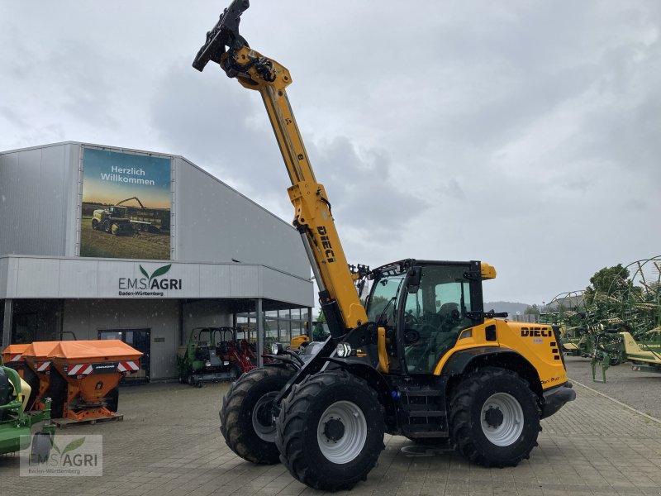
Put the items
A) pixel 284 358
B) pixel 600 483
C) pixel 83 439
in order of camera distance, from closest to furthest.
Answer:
pixel 600 483 → pixel 284 358 → pixel 83 439

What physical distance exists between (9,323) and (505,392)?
14306 millimetres

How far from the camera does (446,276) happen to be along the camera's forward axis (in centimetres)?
714

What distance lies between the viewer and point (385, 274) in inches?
293

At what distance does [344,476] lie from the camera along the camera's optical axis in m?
5.68

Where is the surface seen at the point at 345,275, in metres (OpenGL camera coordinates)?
(0.19, -0.34, -6.86)

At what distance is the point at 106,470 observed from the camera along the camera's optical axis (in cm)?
716

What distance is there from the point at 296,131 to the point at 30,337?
63.3ft

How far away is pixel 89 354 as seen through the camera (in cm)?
1089

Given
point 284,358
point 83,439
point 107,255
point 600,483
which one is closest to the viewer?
point 600,483

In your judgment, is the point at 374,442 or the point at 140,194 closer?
the point at 374,442

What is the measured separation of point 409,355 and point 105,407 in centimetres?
803

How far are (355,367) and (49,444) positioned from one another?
14.2 feet

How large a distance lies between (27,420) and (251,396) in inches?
124

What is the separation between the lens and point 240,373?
20.4 m

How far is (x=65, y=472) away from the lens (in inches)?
279

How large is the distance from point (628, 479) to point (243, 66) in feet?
20.4

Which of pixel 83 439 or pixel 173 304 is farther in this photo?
pixel 173 304

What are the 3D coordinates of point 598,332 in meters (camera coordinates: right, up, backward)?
(9.83, -3.11, -20.77)

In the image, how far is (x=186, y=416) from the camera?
1248 cm

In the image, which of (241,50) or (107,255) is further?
(107,255)

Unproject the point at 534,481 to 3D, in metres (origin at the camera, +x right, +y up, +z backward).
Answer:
(2.16, -2.47, -6.00)

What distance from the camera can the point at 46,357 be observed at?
10891 millimetres
